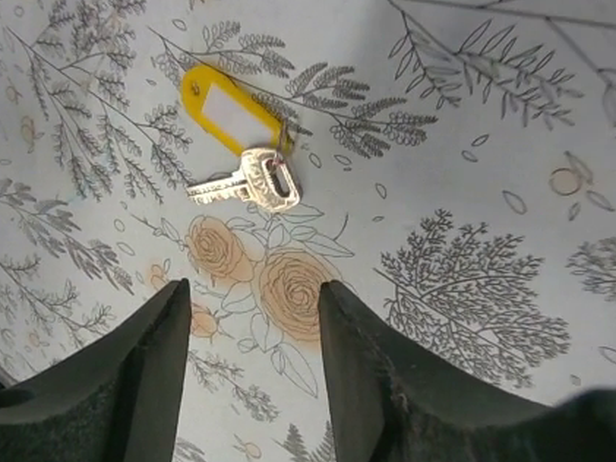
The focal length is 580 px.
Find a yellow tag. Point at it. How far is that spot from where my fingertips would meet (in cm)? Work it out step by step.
Where the fingertips would meet: at (255, 293), depth ≈ 14.9 cm
Yellow tag: at (215, 101), depth ≈ 20.5 cm
Ahead = object depth − fingertip depth = 20.5 − 14.9 = 5.6 cm
Right of the fingertips ≈ -1.4 cm
Down from the fingertips ≈ -6.1 cm
Total distance = √(ahead² + right² + down²) = √(5.6² + (-1.4)² + (-6.1)²) = 8.4 cm
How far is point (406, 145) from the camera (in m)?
0.173
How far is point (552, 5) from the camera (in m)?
0.140
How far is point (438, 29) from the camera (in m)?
0.157
